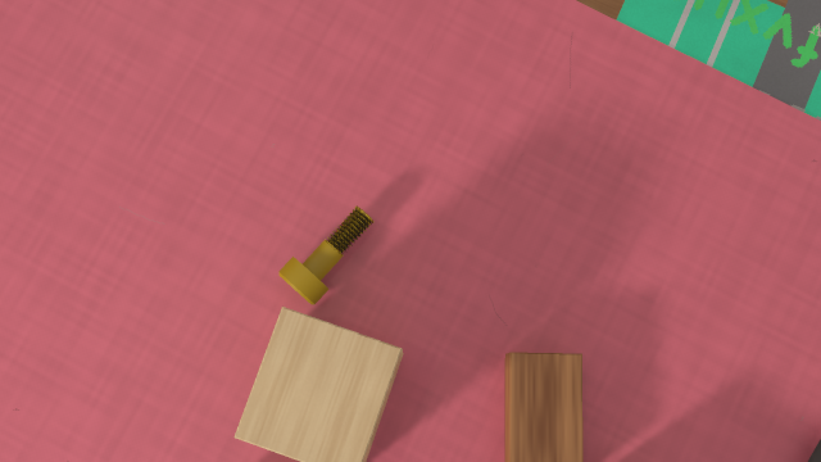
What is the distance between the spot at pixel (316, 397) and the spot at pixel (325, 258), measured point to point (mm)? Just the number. 70
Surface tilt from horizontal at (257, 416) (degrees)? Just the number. 0
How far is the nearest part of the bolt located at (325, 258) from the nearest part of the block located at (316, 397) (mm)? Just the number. 6
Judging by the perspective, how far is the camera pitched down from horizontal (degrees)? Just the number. 81
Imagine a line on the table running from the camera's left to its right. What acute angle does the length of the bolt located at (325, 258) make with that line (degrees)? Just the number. 48
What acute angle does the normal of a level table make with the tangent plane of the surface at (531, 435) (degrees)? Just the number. 90
